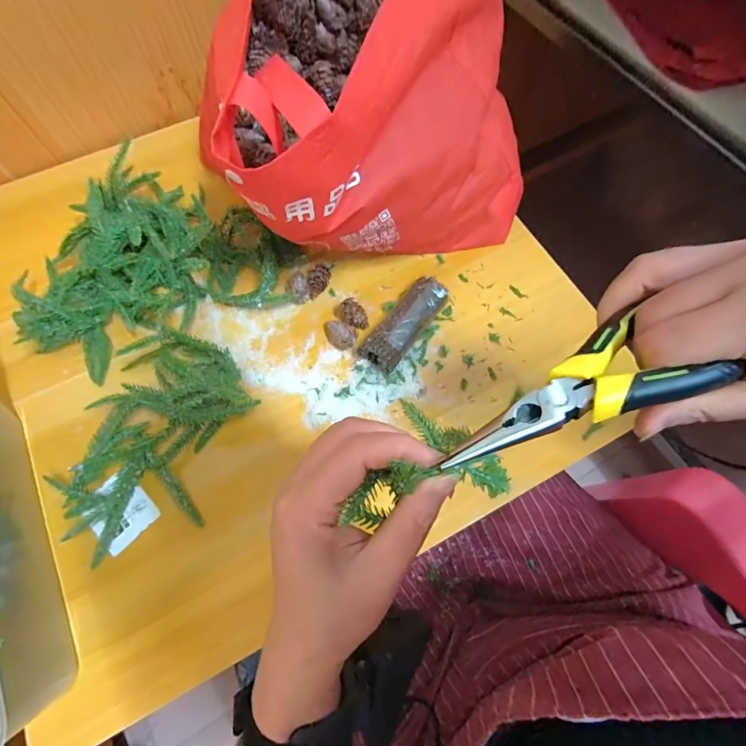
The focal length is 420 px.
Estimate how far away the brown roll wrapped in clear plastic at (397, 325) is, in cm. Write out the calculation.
Edges: (438, 281), (371, 363)
Actual size ≈ 10.5 cm
Size in pixels = √((438 − 371)² + (363 − 281)²) = 106 px
Distance = focal length × actual size / size in pixels = 420 × 10.5 / 106 = 41.6 cm
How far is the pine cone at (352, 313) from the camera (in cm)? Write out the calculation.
Edges: (337, 307), (369, 323)
Actual size ≈ 3.5 cm
Size in pixels = √((369 − 337)² + (323 − 307)²) = 36 px
Distance = focal length × actual size / size in pixels = 420 × 3.5 / 36 = 40.8 cm
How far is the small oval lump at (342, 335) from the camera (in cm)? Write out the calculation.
Edges: (324, 332), (357, 332)
Actual size ≈ 3.2 cm
Size in pixels = 357 − 324 = 33 px
Distance = focal length × actual size / size in pixels = 420 × 3.2 / 33 = 40.7 cm
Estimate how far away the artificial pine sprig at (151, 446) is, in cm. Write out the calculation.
Edges: (221, 349), (92, 566)
Actual size ≈ 21.3 cm
Size in pixels = √((221 − 92)² + (566 − 349)²) = 252 px
Distance = focal length × actual size / size in pixels = 420 × 21.3 / 252 = 35.5 cm
